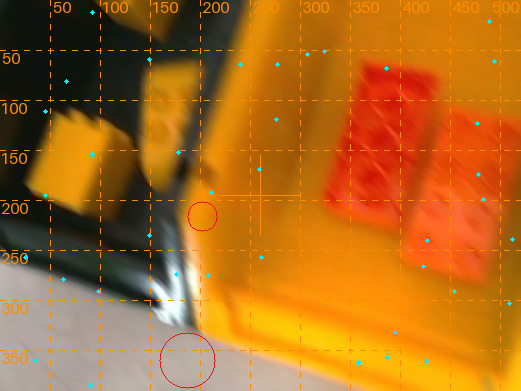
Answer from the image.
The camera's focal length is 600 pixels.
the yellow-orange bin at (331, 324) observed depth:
8 inches
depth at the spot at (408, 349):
8 inches
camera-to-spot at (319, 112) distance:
11 inches
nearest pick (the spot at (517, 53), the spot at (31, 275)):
the spot at (517, 53)
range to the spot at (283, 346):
9 inches
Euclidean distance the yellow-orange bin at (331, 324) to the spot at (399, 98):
4 inches
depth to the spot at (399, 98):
10 inches
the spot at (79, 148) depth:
11 inches
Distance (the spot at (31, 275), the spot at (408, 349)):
8 inches
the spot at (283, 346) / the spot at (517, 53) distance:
6 inches
